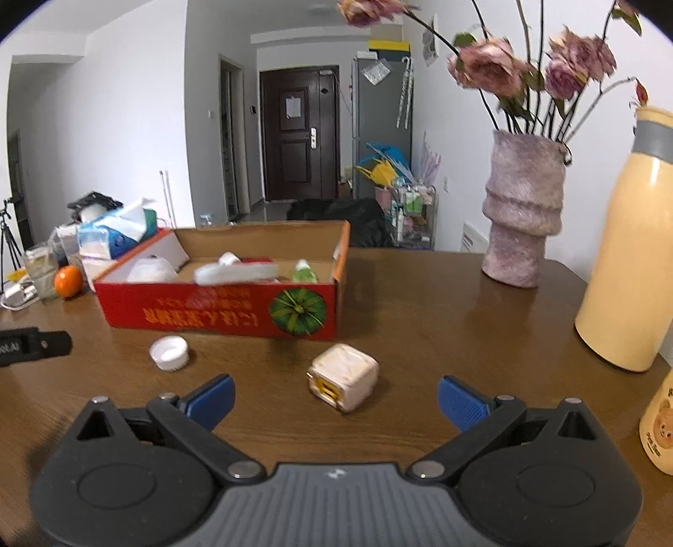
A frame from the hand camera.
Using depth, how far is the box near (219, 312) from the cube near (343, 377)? approx. 16.4 cm
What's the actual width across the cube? approx. 5.7 cm
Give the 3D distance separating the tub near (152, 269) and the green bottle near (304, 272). approx. 21.5 cm
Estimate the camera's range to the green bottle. approx. 42.4 cm
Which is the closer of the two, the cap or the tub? the cap
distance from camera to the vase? approx. 38.2 cm
